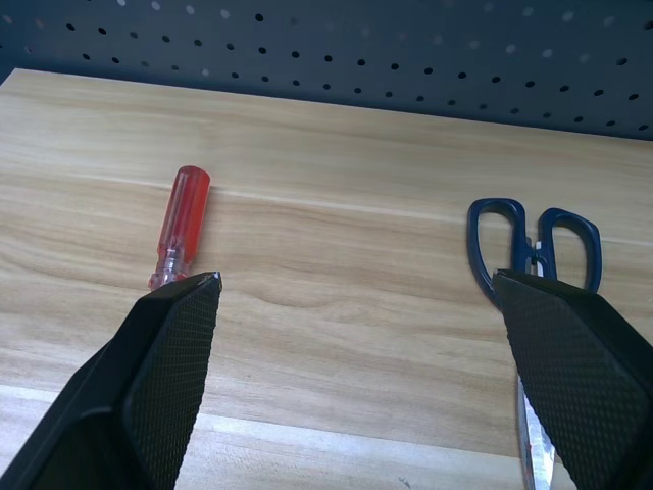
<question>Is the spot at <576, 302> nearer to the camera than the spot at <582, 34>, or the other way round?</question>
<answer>The spot at <576, 302></answer>
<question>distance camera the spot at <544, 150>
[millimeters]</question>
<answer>301 millimetres</answer>
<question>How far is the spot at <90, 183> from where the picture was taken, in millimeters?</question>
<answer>278 millimetres</answer>
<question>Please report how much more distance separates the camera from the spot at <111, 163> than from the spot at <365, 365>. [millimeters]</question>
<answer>68 millimetres</answer>
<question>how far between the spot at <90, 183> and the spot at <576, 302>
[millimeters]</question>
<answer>299 millimetres</answer>
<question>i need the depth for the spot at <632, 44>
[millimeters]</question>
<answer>251 millimetres</answer>
